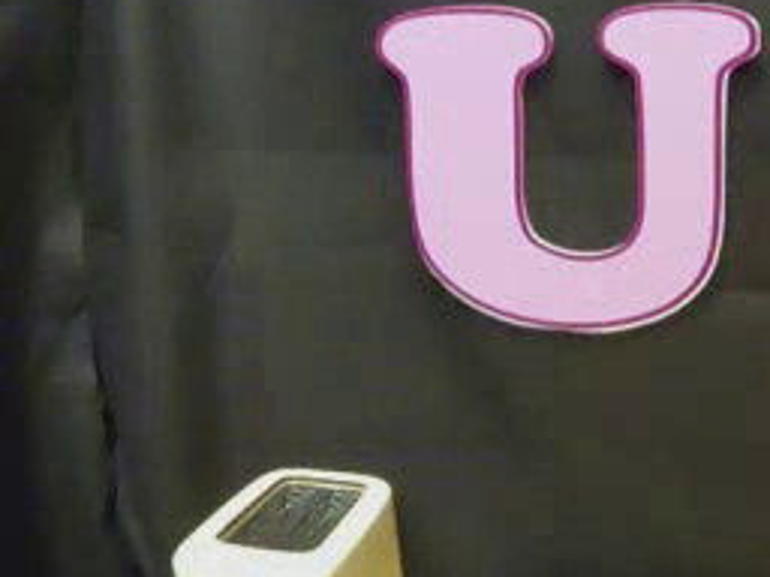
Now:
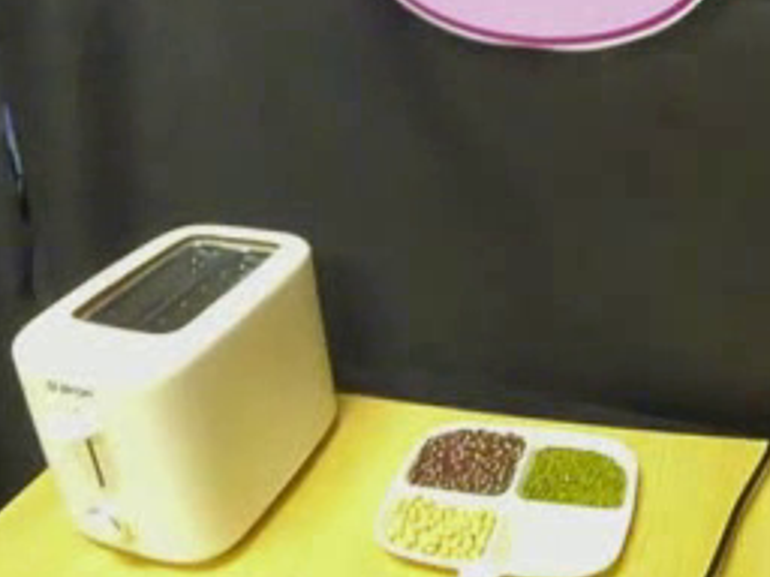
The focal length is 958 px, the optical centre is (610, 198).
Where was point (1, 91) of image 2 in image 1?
[90, 350]
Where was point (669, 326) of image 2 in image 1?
[677, 531]
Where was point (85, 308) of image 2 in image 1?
[223, 532]
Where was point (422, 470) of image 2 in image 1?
out of view
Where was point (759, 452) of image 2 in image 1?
out of view
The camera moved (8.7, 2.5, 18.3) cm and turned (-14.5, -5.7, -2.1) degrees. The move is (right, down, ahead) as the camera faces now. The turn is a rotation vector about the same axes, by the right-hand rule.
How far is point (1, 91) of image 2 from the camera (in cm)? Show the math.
Match in image 1: (90, 350)
Lens distortion: too large to triangulate
Estimated depth ≈ 65.0 cm
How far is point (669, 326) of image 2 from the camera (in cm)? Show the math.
Match in image 1: (677, 531)
Lens distortion: too large to triangulate
Estimated depth ≈ 61.0 cm
